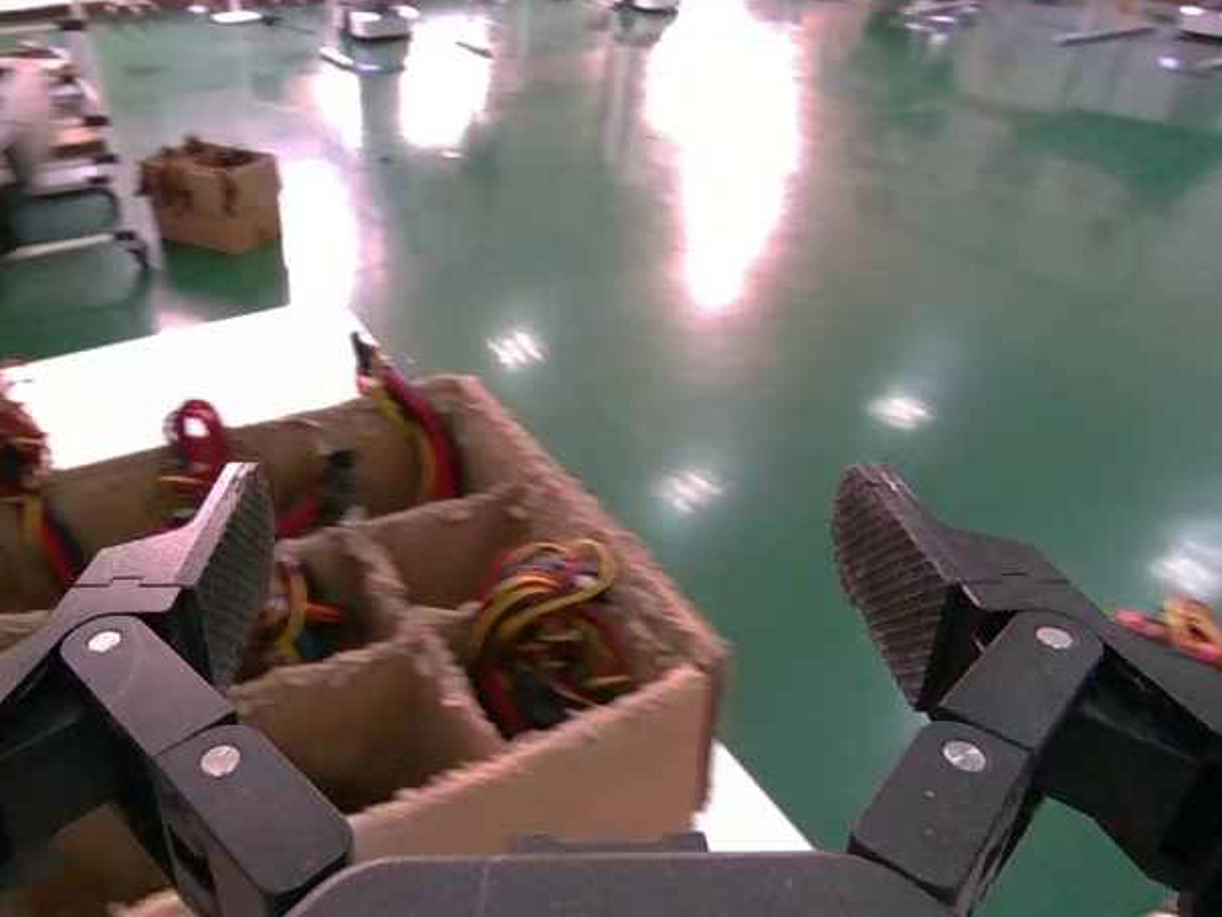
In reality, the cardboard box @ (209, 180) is 0.46 meters wide.
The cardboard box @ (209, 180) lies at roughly 2.89 meters from the camera.
